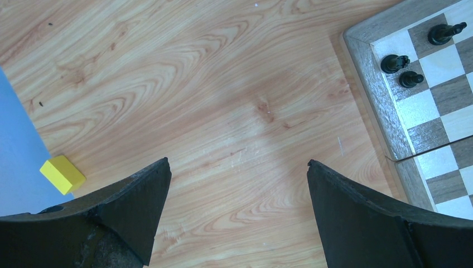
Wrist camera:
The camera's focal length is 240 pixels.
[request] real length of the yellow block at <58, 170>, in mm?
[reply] 54
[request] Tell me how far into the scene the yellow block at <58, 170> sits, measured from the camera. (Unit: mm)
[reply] 332
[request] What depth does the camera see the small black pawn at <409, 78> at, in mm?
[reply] 223
